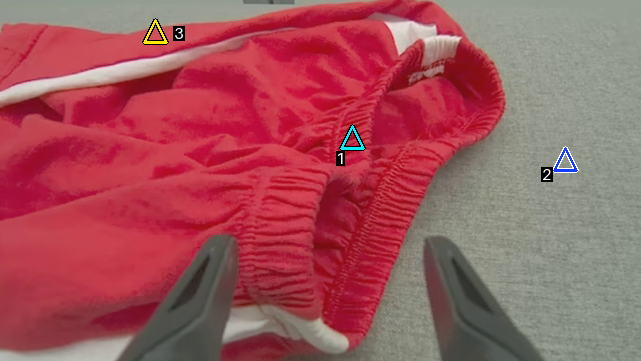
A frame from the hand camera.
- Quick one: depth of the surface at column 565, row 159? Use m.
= 0.212
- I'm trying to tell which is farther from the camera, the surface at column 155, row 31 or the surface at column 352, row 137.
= surface at column 155, row 31
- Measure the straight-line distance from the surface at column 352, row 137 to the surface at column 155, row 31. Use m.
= 0.139
